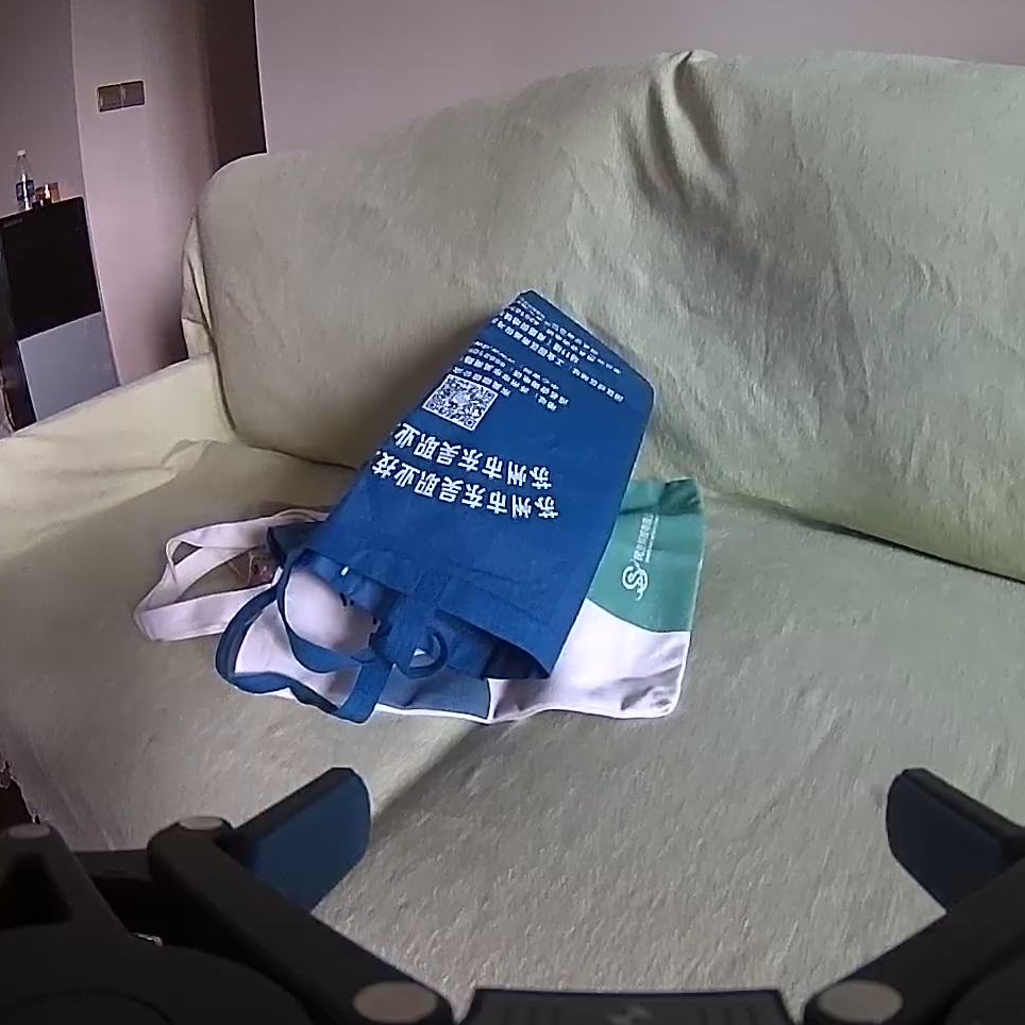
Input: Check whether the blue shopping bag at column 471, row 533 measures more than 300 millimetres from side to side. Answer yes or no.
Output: no
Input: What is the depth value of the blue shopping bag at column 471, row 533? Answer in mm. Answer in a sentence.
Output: The estimated depth of the blue shopping bag at column 471, row 533 from the camera is 571 millimetres.
